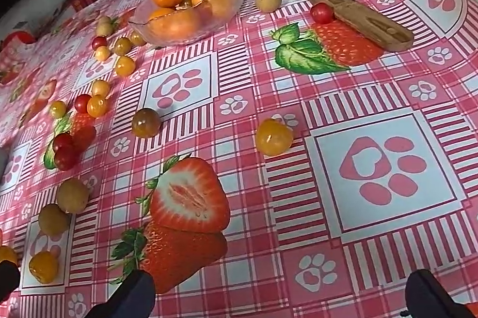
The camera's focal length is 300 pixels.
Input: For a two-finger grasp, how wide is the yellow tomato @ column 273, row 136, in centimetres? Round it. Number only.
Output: 2
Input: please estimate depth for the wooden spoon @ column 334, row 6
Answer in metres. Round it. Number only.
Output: 0.23
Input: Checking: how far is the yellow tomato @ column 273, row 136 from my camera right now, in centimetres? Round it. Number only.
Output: 16
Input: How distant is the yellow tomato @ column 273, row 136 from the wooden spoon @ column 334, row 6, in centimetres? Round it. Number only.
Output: 16
